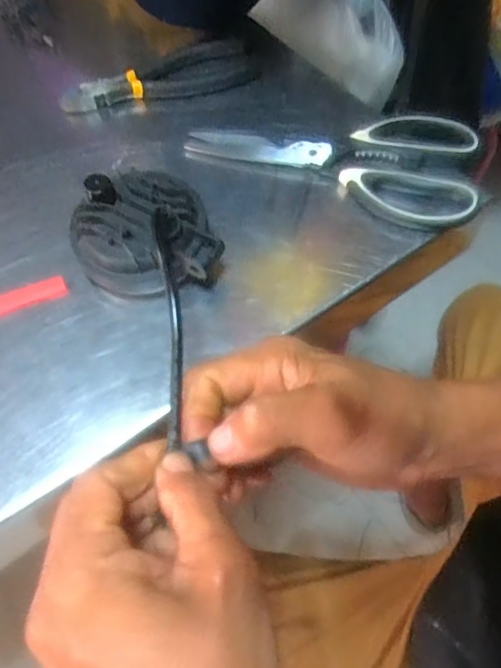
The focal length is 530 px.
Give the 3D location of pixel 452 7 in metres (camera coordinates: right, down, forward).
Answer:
(0.276, -0.446, 0.719)

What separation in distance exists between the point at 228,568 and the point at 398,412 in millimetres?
97

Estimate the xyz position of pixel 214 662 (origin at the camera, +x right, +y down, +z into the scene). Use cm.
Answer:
(-1.1, 10.2, 16.3)

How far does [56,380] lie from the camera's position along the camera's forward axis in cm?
29.1

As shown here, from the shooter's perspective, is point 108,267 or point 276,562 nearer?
point 108,267

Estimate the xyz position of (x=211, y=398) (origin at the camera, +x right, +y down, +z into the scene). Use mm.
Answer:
(-18, 30, 243)

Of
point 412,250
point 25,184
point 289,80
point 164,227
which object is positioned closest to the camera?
point 164,227

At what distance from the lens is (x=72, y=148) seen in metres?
0.384

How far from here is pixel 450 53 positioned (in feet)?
2.714

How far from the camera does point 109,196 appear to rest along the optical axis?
0.300 metres

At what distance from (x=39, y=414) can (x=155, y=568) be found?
0.125 m

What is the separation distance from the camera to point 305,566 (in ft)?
1.547

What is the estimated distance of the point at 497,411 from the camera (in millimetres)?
248

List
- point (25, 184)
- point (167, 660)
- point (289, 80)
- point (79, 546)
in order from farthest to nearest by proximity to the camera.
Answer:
point (289, 80), point (25, 184), point (79, 546), point (167, 660)

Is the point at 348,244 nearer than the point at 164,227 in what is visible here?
No

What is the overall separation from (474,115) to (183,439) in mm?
1010

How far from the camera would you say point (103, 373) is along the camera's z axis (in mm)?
292

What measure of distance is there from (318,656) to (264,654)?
0.256 metres

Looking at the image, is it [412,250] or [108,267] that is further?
[412,250]

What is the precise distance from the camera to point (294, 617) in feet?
1.373

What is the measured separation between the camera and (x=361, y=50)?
50.9 cm

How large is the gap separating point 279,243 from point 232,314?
2.27 inches

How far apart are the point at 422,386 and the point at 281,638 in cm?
27.0
